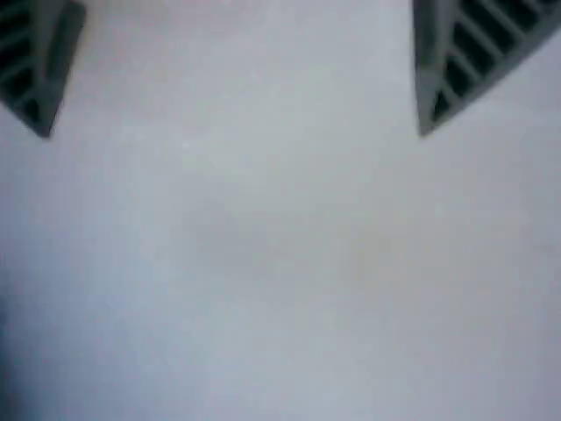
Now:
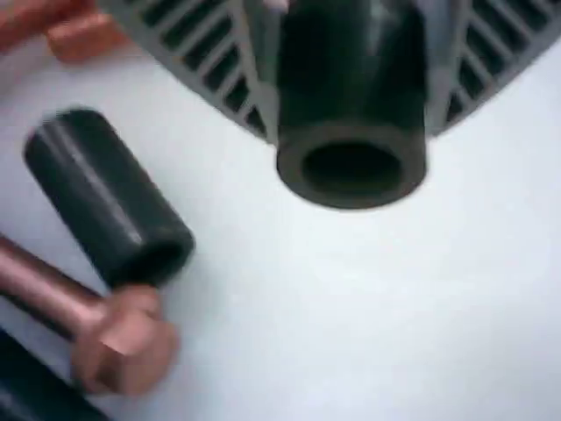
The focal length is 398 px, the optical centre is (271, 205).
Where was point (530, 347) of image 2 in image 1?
out of view
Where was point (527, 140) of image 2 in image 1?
out of view
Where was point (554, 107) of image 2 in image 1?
out of view
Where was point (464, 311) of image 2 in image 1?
out of view
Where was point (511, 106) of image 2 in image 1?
out of view
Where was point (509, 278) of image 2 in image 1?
out of view
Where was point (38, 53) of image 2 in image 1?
out of view
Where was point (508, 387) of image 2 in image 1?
out of view
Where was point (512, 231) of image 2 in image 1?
out of view
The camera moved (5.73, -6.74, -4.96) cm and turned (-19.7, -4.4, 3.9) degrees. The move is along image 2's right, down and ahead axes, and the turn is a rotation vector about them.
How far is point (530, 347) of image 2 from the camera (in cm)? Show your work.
Same point in image 1: out of view, so can't triangulate
Depth by eye ≈ 21.5 cm
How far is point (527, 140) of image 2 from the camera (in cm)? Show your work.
Same point in image 1: out of view, so can't triangulate
Depth by eye ≈ 15.4 cm
